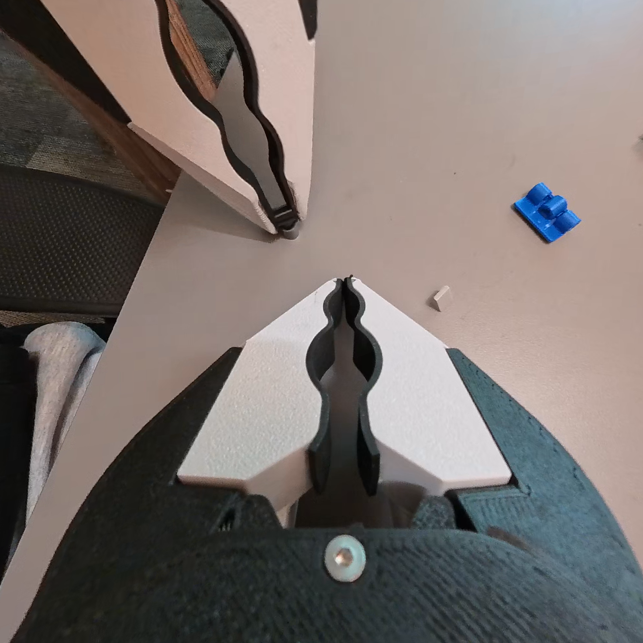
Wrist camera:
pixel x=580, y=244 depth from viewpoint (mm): 144
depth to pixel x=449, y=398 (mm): 78
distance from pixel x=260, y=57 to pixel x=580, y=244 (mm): 144
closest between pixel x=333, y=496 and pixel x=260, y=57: pixel x=260, y=57
